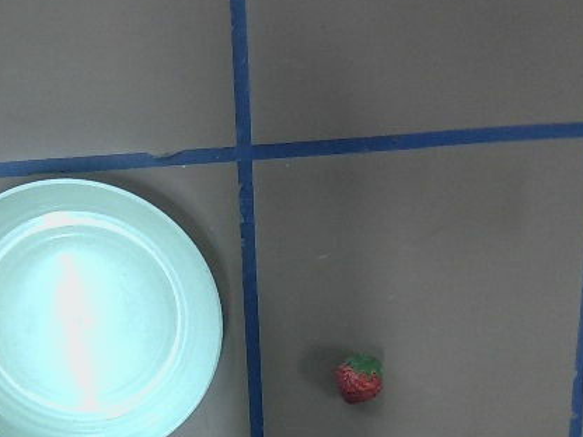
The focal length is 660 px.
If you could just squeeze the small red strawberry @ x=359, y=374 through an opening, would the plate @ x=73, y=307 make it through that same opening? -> no
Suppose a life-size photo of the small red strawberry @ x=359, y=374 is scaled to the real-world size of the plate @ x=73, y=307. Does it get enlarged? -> yes
